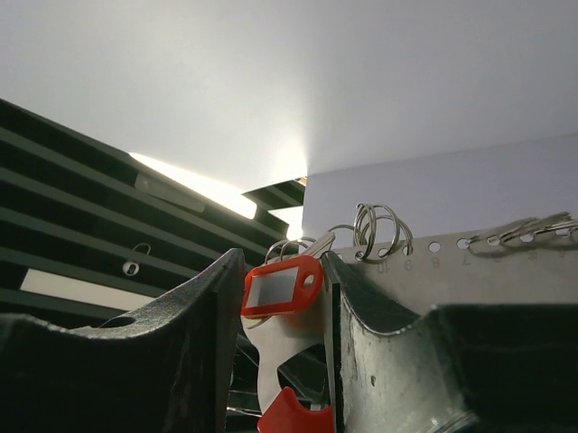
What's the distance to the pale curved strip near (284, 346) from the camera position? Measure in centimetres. Its depth is about 18.4 centimetres.
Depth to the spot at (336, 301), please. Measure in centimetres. 9.6 centimetres, roughly.
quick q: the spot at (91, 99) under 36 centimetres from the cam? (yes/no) No.
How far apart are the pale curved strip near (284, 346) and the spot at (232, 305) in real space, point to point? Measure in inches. approx 3.0 inches
